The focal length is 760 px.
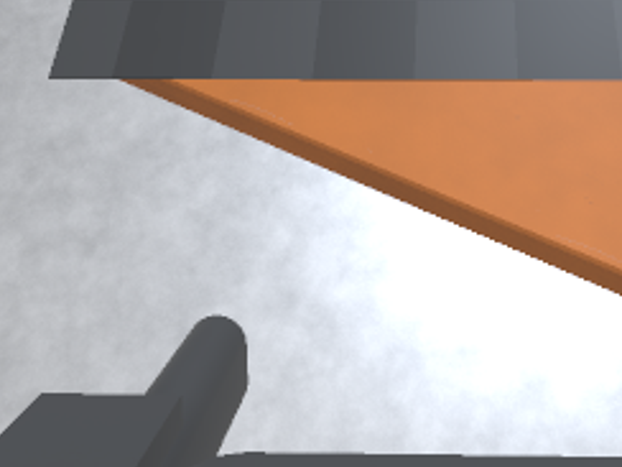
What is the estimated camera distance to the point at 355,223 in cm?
118.2

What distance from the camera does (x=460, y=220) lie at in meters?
0.396

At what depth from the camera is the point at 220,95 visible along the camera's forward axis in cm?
42.6

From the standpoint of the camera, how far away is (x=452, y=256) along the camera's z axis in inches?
44.73

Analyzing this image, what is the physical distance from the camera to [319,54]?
16.77 inches

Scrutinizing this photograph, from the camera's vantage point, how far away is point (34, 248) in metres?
1.251

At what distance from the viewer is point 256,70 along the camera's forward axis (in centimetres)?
42.8
